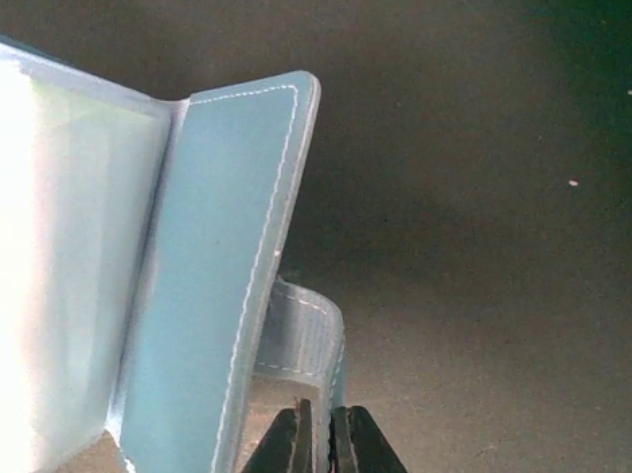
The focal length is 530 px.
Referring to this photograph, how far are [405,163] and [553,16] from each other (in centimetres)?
6.4

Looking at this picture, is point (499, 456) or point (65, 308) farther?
point (499, 456)

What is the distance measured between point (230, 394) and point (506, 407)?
3.82 inches

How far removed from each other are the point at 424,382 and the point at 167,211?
0.093 meters

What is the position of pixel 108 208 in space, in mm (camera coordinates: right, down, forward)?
(-54, -7, 135)

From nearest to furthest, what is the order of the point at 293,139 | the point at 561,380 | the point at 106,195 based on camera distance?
the point at 293,139
the point at 106,195
the point at 561,380

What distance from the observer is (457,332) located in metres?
0.163

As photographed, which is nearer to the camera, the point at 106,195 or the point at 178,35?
the point at 106,195

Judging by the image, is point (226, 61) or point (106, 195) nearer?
point (106, 195)

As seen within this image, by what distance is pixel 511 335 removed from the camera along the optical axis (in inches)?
6.38

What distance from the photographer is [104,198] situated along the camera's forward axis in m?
0.134

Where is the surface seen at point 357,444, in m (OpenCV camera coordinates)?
(0.006, 0.031, 0.077)

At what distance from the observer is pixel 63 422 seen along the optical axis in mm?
128

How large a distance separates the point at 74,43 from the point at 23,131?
0.062 m

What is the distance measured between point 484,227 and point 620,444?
0.258ft

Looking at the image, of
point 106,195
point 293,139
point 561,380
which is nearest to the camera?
point 293,139

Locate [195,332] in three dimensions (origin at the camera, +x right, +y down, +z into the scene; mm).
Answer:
(-27, 22, 118)

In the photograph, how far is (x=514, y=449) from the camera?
0.161m

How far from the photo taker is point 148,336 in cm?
13.3

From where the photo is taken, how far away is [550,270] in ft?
0.531

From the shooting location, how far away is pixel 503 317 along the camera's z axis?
0.162 meters

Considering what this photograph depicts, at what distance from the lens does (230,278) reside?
0.112m
